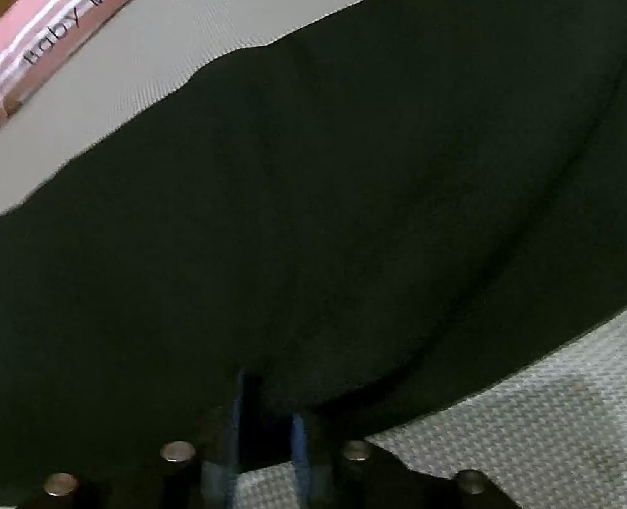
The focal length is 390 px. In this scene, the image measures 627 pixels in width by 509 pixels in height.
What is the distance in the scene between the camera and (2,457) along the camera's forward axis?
15.7 centimetres

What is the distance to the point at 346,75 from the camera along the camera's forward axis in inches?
6.52

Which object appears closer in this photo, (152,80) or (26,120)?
(152,80)

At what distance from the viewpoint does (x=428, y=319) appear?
12.3 cm

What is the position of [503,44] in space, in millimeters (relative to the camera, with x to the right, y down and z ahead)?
(91, -97, 144)

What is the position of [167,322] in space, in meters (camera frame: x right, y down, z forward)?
(-0.062, 0.029, 0.155)

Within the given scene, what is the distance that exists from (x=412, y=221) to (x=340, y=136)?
0.158ft

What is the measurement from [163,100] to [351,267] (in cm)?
15.3

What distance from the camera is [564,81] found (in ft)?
0.418

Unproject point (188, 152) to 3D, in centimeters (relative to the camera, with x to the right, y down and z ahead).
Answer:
(-6.1, -5.2, 18.0)

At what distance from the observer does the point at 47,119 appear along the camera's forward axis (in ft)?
1.062

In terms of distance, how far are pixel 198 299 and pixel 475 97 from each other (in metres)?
0.143

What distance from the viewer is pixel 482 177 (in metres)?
0.129

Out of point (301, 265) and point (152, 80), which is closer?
point (301, 265)

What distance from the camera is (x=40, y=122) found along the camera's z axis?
330mm

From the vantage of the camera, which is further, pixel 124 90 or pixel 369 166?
pixel 124 90

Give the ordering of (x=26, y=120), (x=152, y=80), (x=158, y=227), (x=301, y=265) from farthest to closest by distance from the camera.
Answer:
(x=26, y=120) → (x=152, y=80) → (x=158, y=227) → (x=301, y=265)

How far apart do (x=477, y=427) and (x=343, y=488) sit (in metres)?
0.058

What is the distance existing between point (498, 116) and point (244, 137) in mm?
111

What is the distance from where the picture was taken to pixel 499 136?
0.428 ft

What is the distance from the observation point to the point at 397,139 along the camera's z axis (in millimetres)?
147

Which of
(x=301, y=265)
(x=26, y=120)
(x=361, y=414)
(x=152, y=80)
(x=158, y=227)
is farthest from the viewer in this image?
(x=26, y=120)

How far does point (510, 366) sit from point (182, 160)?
0.168 m
